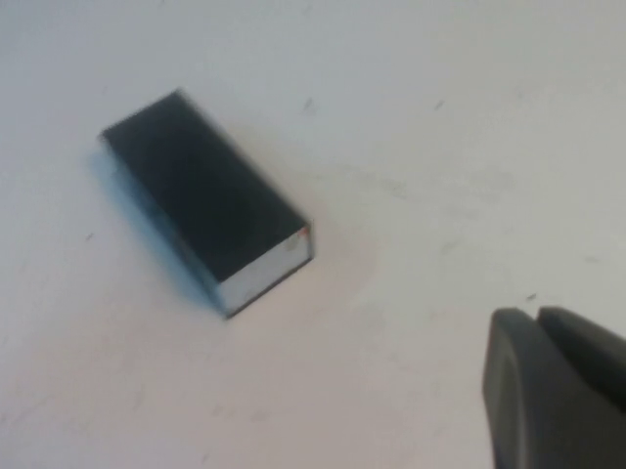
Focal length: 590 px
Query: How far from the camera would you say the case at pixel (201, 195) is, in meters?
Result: 0.382 m
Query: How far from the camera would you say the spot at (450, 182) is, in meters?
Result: 0.413 m
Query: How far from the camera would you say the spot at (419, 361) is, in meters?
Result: 0.344 m
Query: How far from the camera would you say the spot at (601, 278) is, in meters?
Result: 0.357 m
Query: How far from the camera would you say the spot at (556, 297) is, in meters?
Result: 0.353 m
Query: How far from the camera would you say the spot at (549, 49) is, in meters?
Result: 0.473 m
